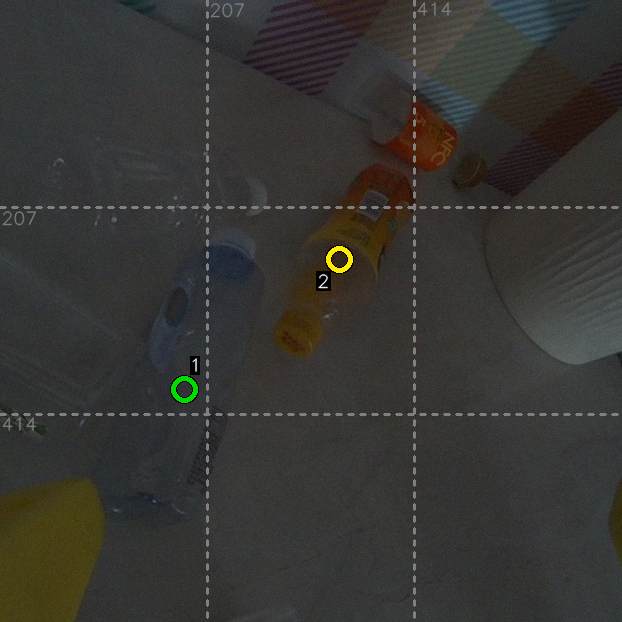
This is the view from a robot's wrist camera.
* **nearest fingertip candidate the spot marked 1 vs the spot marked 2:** spot marked 1
